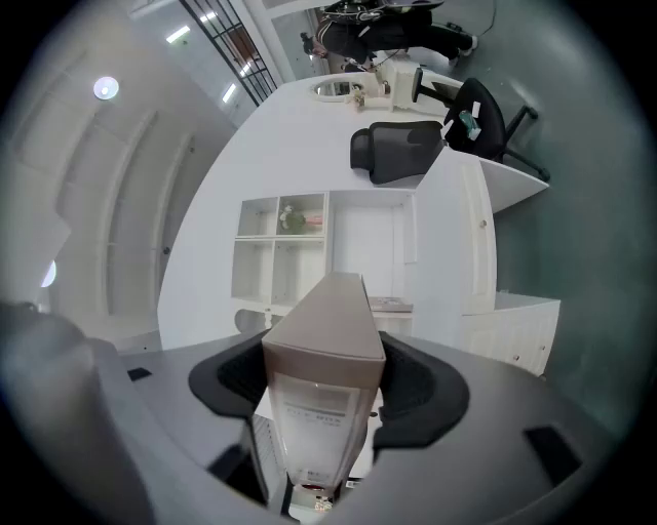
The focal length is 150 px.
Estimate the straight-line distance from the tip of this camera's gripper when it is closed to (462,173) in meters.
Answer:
0.62

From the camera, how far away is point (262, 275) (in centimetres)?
117.5

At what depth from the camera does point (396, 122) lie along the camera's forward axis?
875 millimetres

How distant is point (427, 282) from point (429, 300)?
0.288 ft

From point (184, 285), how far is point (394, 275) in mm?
2105

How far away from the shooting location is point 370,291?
1.04 meters

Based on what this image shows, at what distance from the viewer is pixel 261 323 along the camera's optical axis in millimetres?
896

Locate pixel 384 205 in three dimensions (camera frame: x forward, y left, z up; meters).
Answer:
(1.041, -0.407, 0.392)

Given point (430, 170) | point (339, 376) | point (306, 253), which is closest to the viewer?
point (339, 376)

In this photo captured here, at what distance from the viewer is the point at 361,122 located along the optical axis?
3.735ft

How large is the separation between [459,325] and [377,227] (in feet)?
2.67

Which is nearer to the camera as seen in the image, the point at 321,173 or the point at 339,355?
the point at 339,355

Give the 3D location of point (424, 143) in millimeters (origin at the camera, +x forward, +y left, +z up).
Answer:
(823, -675, 818)

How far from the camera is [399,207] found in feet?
3.37

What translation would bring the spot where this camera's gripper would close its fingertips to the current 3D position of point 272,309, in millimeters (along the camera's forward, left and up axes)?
(774, 324, -243)

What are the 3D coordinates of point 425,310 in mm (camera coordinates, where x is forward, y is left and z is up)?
(648, -466, -239)

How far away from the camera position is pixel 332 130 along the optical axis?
118.0cm

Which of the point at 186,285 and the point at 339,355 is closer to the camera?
the point at 339,355

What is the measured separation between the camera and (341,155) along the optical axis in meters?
1.14

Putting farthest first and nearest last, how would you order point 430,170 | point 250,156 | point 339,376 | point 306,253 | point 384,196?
point 250,156 → point 306,253 → point 384,196 → point 430,170 → point 339,376

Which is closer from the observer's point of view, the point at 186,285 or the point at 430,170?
the point at 430,170

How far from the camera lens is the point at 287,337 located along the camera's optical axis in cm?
7.2

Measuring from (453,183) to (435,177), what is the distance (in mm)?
148

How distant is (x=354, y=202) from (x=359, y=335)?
41.89 inches

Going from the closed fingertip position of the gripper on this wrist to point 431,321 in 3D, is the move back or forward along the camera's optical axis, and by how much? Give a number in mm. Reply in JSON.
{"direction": "forward", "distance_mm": 468}

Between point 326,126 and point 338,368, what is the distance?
173.3cm

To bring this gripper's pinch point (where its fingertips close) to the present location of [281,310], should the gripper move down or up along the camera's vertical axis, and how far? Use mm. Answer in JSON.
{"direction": "down", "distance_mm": 242}
